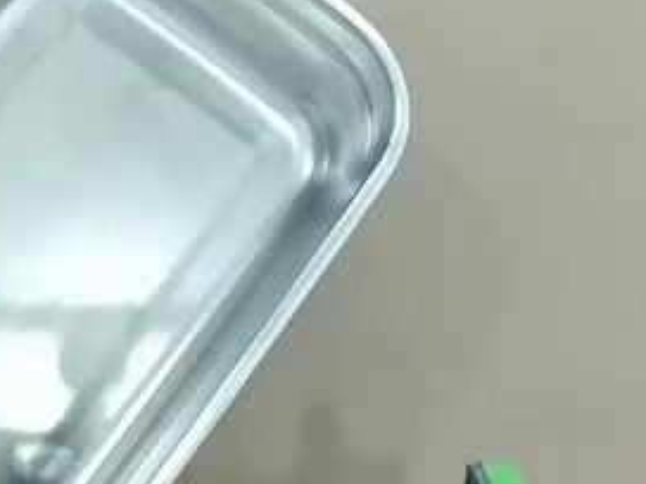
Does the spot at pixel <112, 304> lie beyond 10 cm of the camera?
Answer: yep
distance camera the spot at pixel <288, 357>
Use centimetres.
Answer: roughly 25.4 cm
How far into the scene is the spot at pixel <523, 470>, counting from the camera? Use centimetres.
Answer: roughly 27.0 cm
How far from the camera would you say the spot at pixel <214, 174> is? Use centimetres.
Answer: roughly 26.1 cm
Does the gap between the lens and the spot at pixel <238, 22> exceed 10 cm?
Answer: yep
